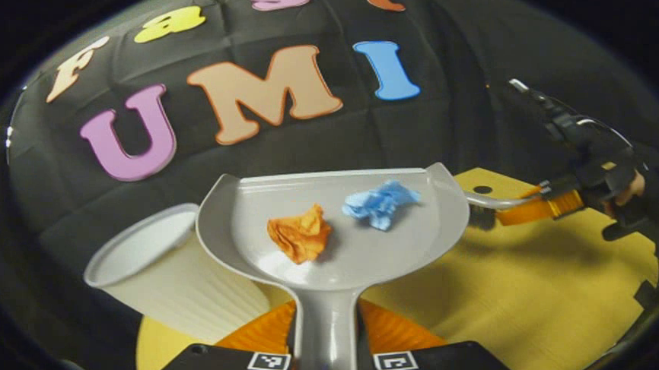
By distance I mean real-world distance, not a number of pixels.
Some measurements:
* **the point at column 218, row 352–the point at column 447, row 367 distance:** 8.3 cm
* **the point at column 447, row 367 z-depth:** 5.1 cm
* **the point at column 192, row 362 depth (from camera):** 5.2 cm
